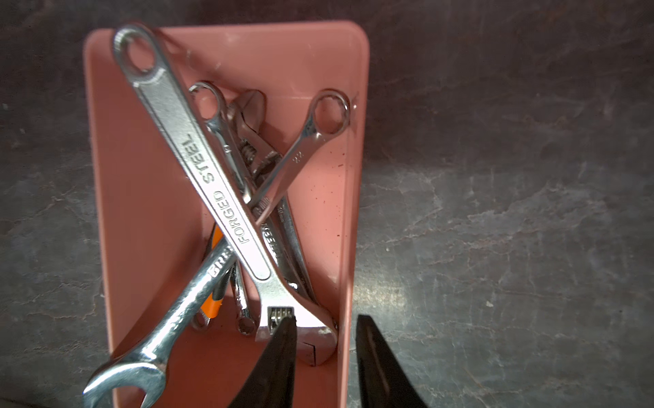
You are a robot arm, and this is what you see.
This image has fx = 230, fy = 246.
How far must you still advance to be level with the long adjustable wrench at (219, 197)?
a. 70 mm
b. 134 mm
a. 70 mm

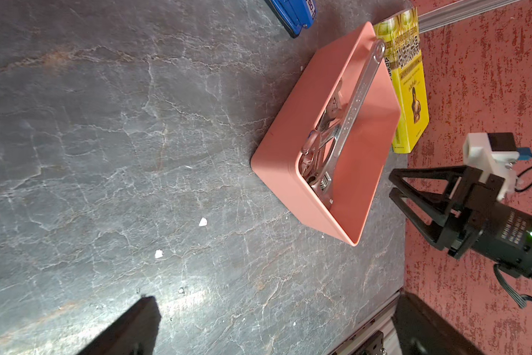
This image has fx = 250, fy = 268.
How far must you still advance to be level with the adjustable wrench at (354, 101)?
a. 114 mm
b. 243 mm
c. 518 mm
b. 243 mm

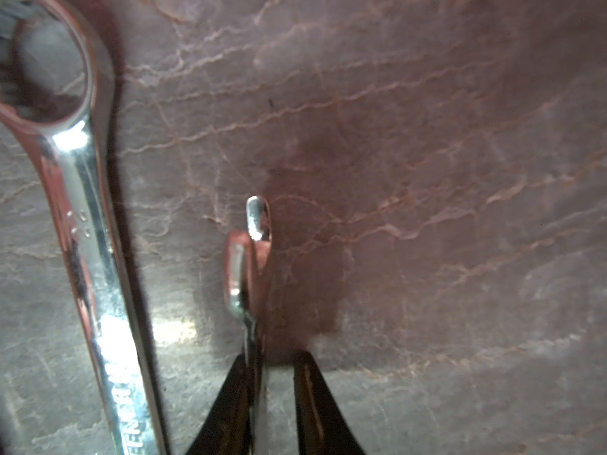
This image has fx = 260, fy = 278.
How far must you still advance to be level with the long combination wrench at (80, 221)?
10 mm.

